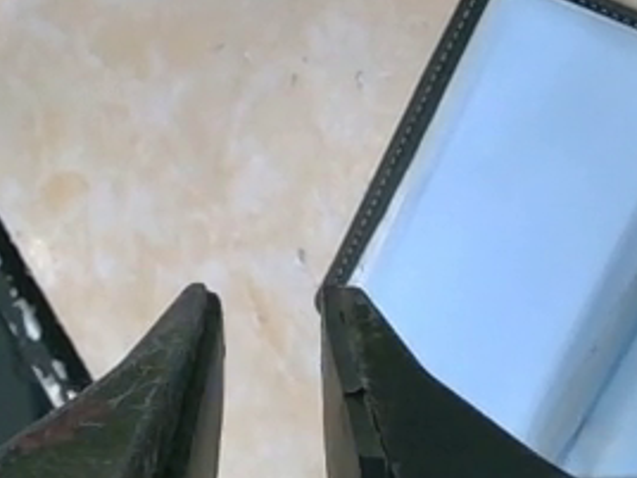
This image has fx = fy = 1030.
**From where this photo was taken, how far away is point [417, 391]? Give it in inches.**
I'd say 4.0 in.

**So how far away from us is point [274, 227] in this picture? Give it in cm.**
Around 29.1 cm.

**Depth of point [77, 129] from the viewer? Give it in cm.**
I'd say 34.3 cm.

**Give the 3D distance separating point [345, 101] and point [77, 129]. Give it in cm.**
roughly 10.9 cm

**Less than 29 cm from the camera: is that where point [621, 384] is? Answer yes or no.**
Yes

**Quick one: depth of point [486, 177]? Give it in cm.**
The camera is 24.1 cm from point [486, 177].

